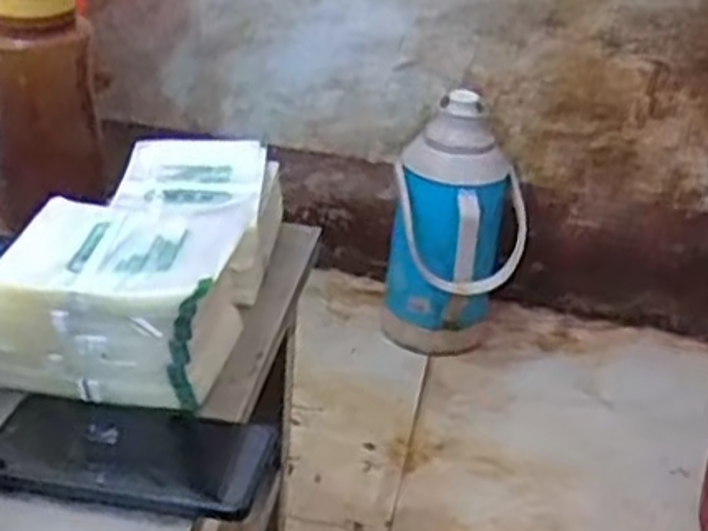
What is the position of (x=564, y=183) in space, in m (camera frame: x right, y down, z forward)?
(0.334, -0.130, 1.596)

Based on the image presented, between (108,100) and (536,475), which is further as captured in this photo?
(108,100)

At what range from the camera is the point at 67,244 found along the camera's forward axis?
665mm

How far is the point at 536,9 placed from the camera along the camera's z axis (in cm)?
142.5

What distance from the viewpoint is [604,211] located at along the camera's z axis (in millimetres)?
1611

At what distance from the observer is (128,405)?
25.82 inches

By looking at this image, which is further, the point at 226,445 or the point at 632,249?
the point at 632,249

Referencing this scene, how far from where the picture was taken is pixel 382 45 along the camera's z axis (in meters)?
1.583

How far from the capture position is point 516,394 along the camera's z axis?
4.664 feet

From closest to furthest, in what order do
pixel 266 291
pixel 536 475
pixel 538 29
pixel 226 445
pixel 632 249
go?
pixel 226 445, pixel 266 291, pixel 536 475, pixel 538 29, pixel 632 249

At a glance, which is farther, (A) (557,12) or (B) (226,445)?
(A) (557,12)

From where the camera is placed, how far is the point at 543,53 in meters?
1.485

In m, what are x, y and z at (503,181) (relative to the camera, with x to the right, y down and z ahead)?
(0.210, -0.118, 1.416)

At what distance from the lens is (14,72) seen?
2.541ft

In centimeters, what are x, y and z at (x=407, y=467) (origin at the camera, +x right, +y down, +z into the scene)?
(6.8, 25.9, 129.6)

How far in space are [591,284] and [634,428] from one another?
32.8 cm

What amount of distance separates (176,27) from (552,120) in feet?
2.013

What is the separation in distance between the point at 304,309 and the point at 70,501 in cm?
99.2

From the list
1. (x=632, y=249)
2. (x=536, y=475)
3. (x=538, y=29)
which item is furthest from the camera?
(x=632, y=249)

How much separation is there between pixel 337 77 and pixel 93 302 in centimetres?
108.8

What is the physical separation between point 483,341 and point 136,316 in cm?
98.0

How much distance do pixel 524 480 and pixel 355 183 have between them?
60.2 centimetres

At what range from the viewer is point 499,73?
151.5 centimetres
